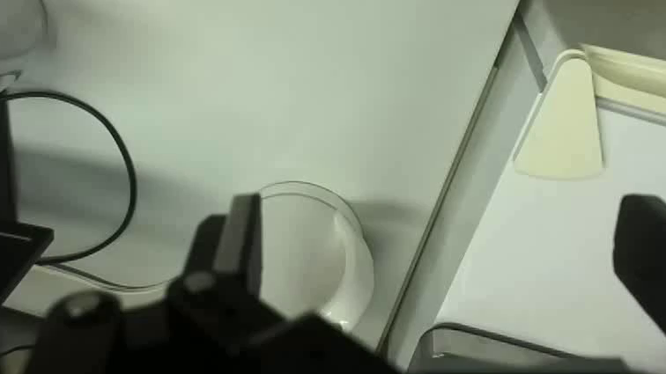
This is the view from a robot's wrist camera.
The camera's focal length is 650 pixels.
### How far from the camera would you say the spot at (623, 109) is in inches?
21.8

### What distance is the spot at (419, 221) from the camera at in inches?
32.3

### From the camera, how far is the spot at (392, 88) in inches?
28.8

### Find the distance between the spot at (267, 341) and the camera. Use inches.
3.7

